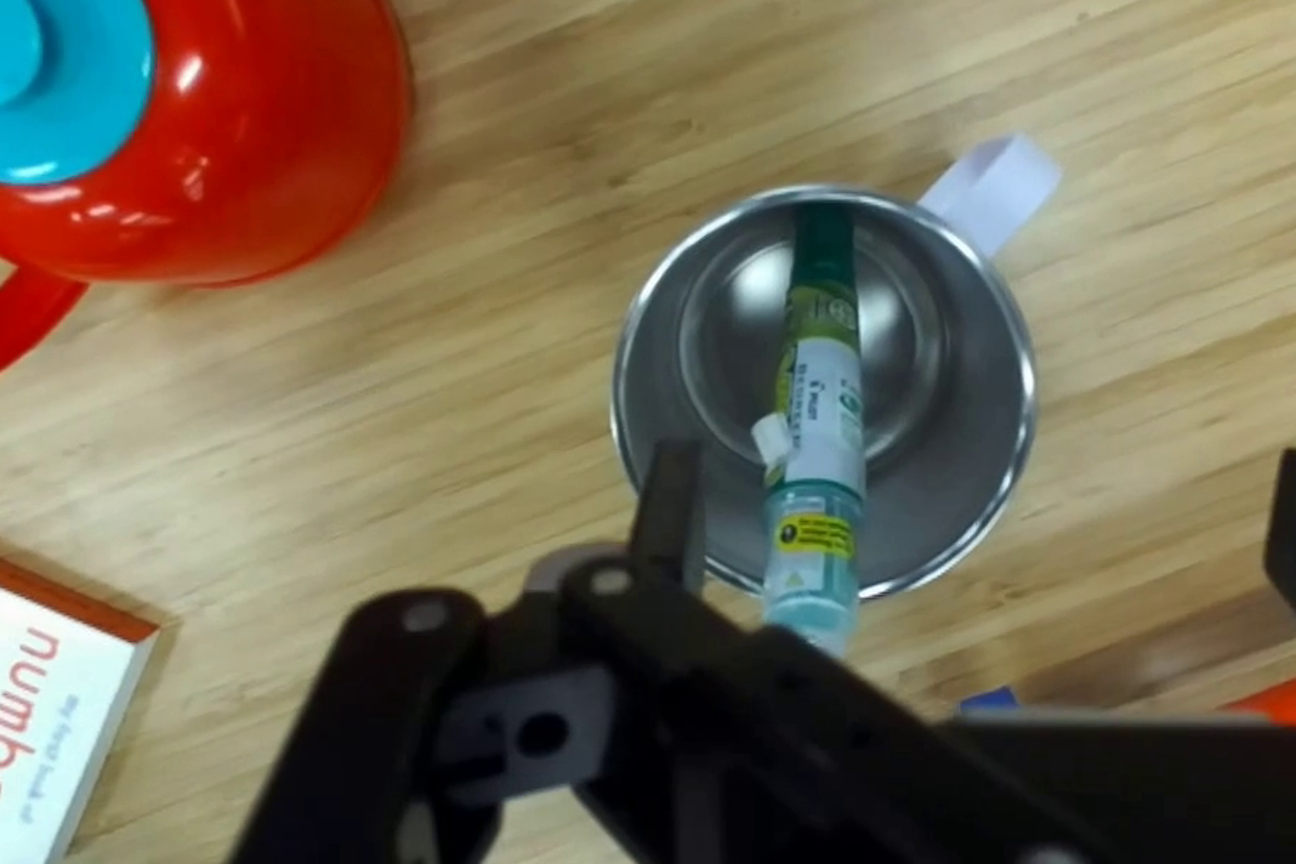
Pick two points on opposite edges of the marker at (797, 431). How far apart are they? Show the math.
Physical span ≈ 2.4 cm
Edges: (753, 433), (863, 429)
Span in the image = √((863 − 753)² + (433 − 429)²) = 110 px
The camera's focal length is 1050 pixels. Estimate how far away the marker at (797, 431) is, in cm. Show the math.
Distance = focal length × physical span ÷ span in the image = 1050 × 2.4 ÷ 110 = 22.9 cm
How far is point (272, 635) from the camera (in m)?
0.321
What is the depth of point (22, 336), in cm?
27.0
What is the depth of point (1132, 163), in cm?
30.2
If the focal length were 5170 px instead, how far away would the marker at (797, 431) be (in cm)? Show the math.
Distance = focal length × physical span ÷ span in the image = 5170 × 2.4 ÷ 110 = 112.8 cm
